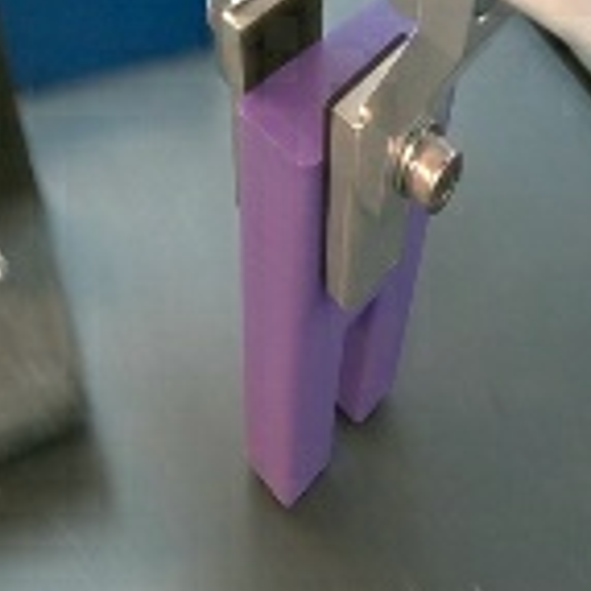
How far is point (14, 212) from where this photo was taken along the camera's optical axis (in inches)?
9.69

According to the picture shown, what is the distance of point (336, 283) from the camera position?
0.147m

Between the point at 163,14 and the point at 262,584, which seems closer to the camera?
the point at 262,584

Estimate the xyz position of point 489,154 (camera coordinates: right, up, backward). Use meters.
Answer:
(0.085, 0.046, -0.287)

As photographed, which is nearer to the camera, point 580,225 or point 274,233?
point 274,233

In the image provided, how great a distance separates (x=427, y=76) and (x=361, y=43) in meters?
0.038

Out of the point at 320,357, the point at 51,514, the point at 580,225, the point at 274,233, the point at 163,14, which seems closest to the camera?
the point at 274,233

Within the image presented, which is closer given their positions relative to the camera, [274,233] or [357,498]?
[274,233]

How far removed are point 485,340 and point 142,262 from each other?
0.426ft

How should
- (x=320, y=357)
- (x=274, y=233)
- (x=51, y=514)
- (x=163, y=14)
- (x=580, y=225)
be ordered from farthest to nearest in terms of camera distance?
(x=163, y=14) → (x=580, y=225) → (x=51, y=514) → (x=320, y=357) → (x=274, y=233)

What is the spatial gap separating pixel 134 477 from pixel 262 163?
0.331 feet

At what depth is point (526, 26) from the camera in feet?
1.113

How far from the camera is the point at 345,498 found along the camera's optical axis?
20.2cm

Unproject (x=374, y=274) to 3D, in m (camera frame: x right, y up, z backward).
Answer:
(0.018, 0.003, -0.151)

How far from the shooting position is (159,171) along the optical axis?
27.1cm

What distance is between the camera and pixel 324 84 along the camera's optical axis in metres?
0.139

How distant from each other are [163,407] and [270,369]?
2.33 inches

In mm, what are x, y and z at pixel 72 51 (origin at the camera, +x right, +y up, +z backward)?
(-99, 81, -288)

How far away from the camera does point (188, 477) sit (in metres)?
0.202

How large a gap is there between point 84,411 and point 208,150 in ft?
0.347

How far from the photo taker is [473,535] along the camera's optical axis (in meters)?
0.198

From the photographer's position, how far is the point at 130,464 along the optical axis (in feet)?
0.668

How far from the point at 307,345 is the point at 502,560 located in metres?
0.085
